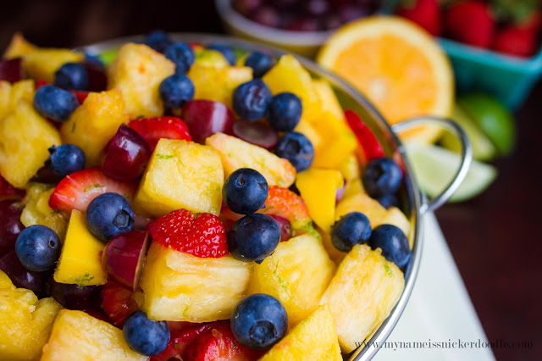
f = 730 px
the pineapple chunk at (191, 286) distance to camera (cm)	23.7
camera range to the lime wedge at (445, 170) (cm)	35.9
